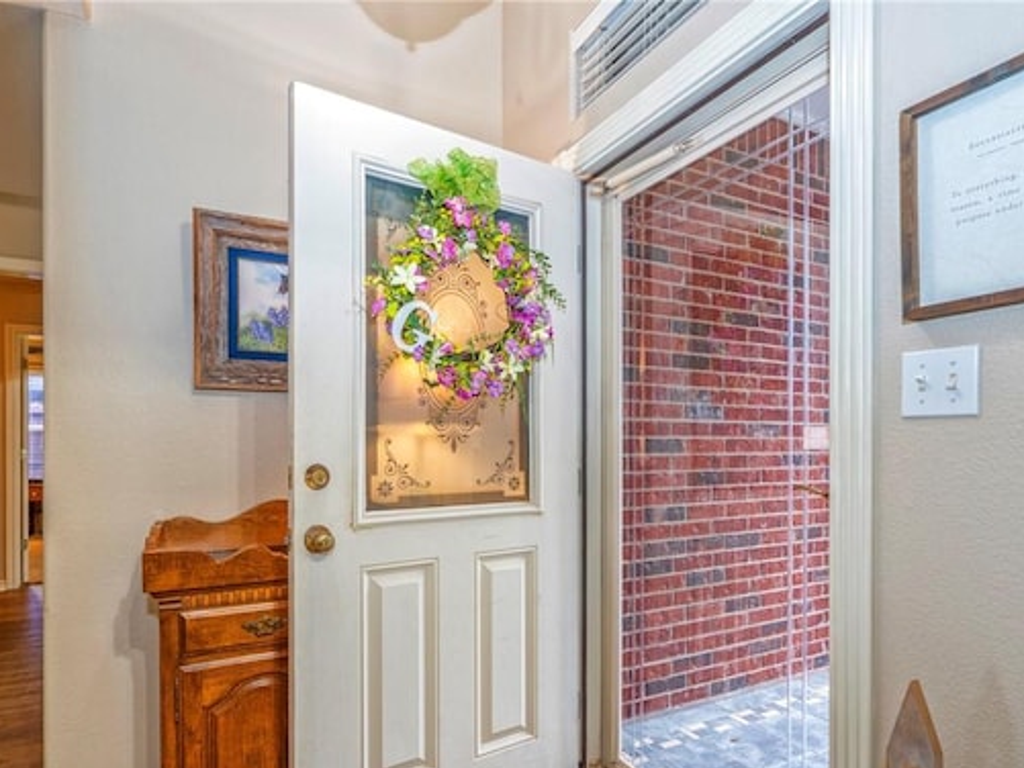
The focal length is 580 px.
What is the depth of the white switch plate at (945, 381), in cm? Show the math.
Edges: (900, 381), (980, 381)
Physical size ≈ 13.4 cm
Size in the image = 980 − 900 = 80 px
Distance from the camera = focal length × physical size / size in the image = 580 × 13.4 / 80 = 97.2 cm
